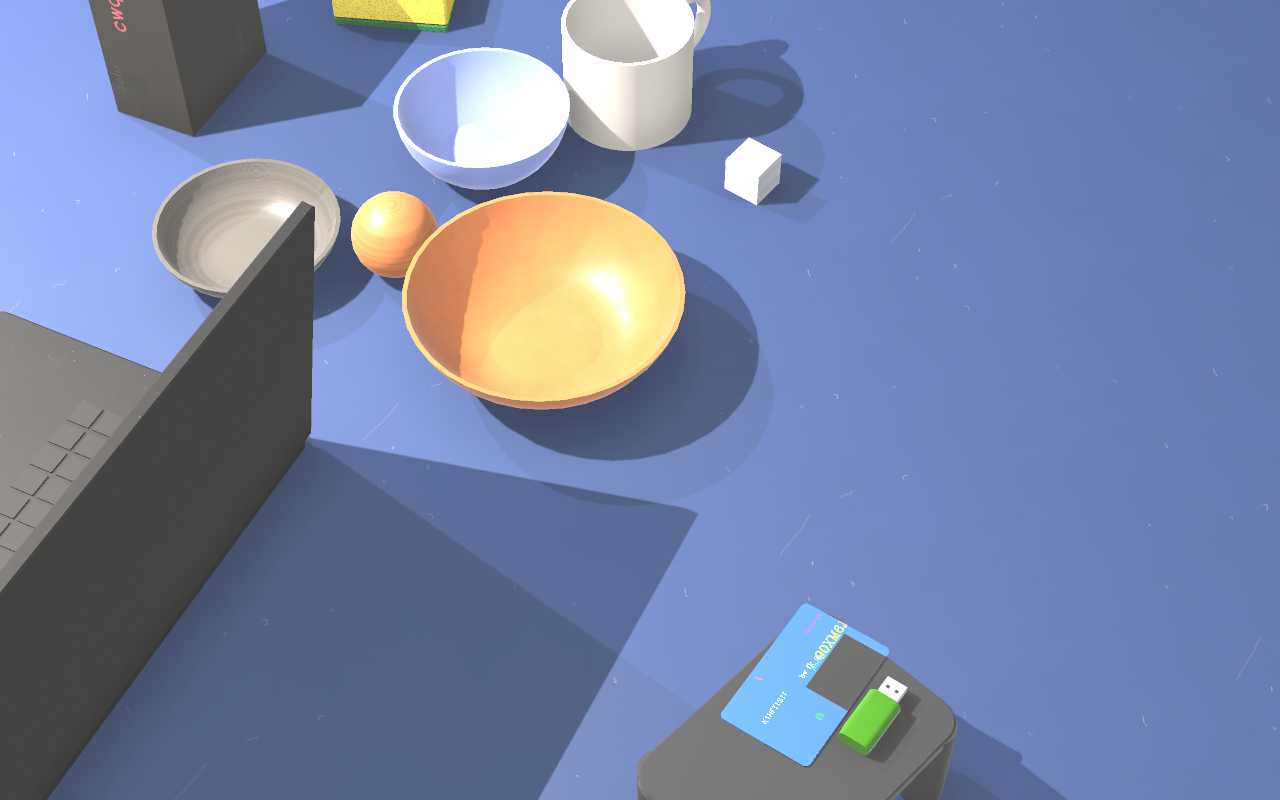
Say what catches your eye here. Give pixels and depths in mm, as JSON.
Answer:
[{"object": "bowl", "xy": [543, 299], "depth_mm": 1311}]

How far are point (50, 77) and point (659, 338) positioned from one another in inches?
20.47

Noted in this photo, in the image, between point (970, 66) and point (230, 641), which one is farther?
point (970, 66)

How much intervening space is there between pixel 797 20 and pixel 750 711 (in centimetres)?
63.9

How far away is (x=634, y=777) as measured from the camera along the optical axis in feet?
3.591

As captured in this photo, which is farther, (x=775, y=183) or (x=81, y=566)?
(x=775, y=183)

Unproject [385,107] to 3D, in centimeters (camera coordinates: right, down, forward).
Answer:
(-18.2, -21.0, 143.3)

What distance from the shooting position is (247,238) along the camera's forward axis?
1345mm

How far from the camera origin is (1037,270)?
133.5cm

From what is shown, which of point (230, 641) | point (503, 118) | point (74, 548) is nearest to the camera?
point (74, 548)

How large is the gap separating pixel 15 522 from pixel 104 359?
0.131m

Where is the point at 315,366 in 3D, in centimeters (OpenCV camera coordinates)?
(-20.8, -2.1, 128.0)

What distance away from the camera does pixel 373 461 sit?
1.231 metres

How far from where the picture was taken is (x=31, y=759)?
1.035 meters

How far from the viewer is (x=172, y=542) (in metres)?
1.088

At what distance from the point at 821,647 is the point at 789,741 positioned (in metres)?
0.060

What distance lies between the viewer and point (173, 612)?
1142mm

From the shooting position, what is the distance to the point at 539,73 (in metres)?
1.394
